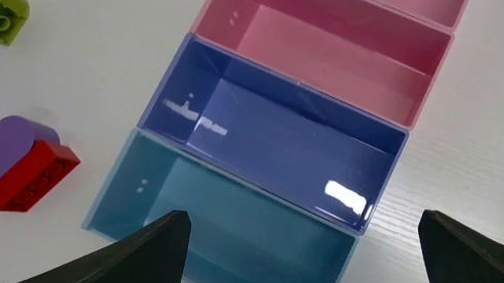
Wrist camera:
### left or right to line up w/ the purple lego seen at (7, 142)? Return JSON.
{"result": "left"}

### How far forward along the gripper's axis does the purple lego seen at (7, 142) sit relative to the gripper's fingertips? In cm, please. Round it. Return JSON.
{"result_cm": 14}

